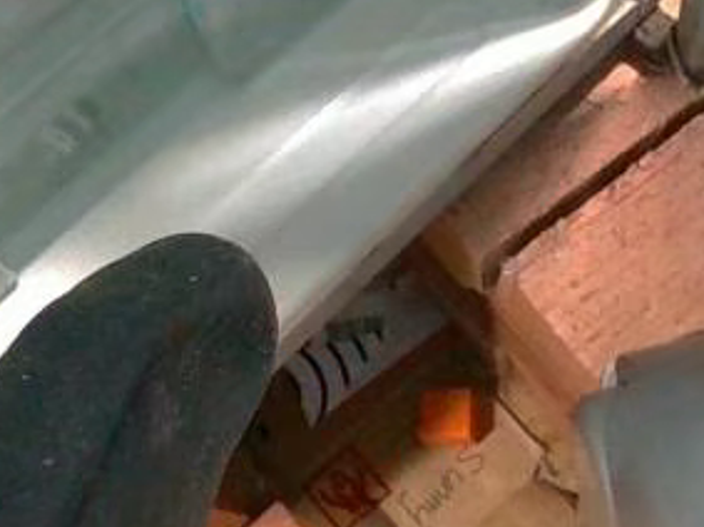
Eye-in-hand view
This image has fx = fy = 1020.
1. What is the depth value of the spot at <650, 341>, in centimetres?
39.1cm
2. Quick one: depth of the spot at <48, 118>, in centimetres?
36.0cm
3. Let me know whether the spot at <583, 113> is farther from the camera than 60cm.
No
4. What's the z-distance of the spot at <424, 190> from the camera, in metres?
0.373m
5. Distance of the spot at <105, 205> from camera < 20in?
Yes
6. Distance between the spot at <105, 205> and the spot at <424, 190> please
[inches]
4.6in
